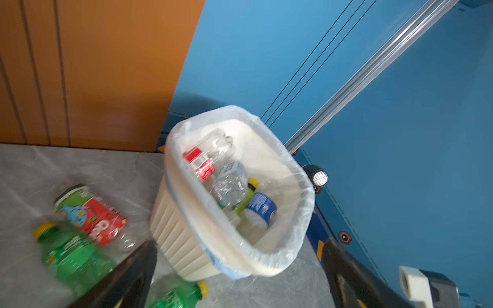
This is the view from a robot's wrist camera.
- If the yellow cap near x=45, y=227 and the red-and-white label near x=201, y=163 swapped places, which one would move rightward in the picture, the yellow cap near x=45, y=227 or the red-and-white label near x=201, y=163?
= the yellow cap
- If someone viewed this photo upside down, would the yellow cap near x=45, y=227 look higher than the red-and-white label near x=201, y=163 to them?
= yes
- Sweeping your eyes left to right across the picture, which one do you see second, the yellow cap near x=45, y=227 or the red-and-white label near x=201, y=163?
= the red-and-white label
